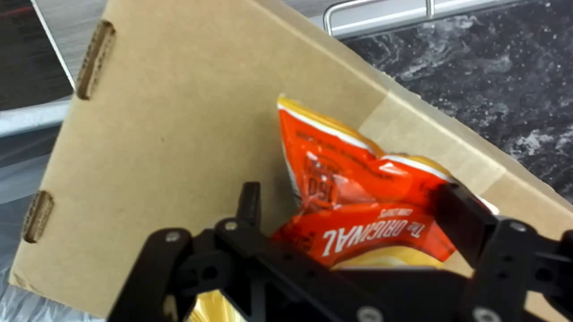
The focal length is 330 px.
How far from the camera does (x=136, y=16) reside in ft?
0.435

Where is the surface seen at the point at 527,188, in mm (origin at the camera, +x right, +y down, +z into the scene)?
(124, 14, 171)

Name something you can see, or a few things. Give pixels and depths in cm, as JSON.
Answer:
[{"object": "box", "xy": [170, 112], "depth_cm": 15.0}, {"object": "tape", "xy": [432, 134], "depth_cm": 15.4}]

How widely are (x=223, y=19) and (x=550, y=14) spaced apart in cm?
20.7

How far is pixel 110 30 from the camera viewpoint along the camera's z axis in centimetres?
13.5

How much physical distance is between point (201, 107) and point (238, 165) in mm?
33

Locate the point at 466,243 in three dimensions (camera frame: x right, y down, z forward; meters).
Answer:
(0.073, 0.033, 0.135)

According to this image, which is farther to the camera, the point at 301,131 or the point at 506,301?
the point at 301,131

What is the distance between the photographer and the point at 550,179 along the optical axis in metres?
0.258

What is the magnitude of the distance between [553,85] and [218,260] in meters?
0.250

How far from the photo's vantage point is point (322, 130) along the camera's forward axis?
0.422 feet

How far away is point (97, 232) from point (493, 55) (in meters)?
0.266

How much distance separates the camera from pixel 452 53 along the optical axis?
0.709 ft

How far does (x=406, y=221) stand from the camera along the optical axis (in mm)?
146

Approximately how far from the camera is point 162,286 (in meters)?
0.085

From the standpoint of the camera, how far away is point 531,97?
0.229 m

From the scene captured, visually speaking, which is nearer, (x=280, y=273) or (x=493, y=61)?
(x=280, y=273)

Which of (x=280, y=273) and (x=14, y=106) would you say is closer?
(x=280, y=273)
